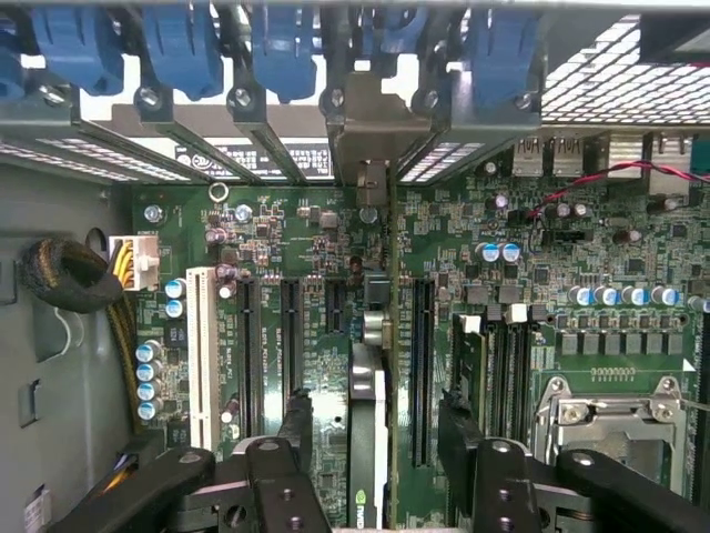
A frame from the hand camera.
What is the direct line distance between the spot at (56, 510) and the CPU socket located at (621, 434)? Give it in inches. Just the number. 9.8
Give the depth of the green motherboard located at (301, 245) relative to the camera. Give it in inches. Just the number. 8.1
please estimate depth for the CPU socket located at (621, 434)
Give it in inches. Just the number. 8.4
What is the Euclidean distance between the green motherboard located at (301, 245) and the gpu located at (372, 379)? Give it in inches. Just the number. 3.4
